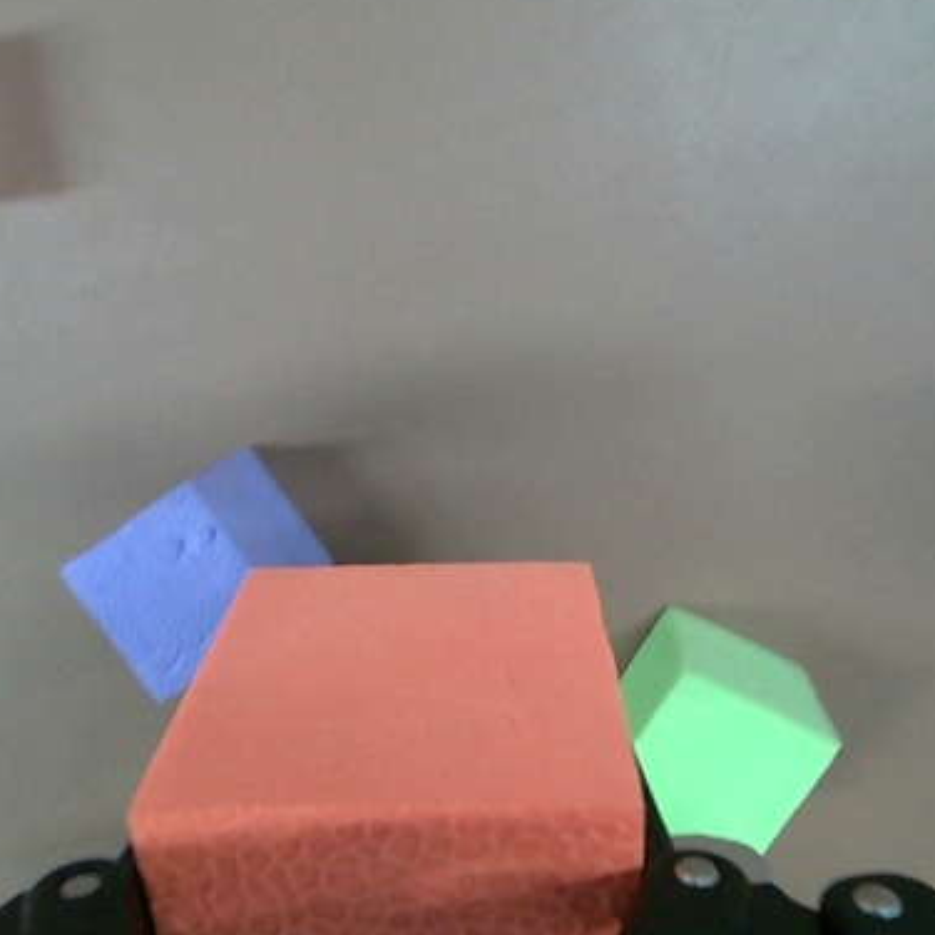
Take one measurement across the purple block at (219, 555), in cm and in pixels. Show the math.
True span ≈ 8.0 cm
Endpoints: (109, 639), (290, 503)
Apparent span = √((290 − 109)² + (639 − 503)²) = 226 px
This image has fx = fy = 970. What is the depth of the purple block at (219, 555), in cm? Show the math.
Distance = focal length × true span / apparent span = 970 × 8.0 / 226 = 34.3 cm
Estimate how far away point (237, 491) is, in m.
0.346
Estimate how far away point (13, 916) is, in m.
0.114
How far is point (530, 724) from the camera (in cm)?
13.0
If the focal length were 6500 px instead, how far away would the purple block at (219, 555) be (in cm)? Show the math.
Distance = focal length × true span / apparent span = 6500 × 8.0 / 226 = 230.1 cm
